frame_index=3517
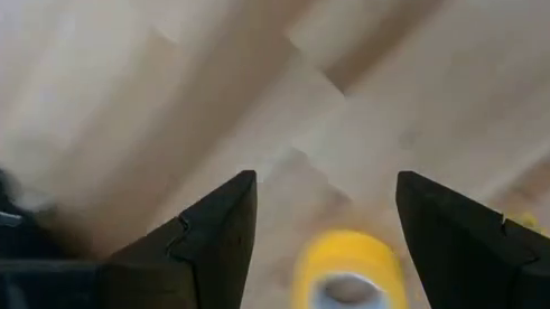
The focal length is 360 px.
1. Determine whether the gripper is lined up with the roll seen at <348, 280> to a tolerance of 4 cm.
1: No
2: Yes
1
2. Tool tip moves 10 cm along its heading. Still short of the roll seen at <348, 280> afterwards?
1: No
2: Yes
1
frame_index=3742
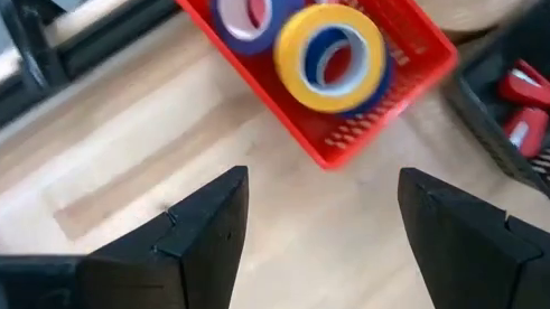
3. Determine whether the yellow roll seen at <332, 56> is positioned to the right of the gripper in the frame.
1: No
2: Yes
2
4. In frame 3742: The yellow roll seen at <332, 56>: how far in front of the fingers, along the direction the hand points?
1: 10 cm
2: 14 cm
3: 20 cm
2
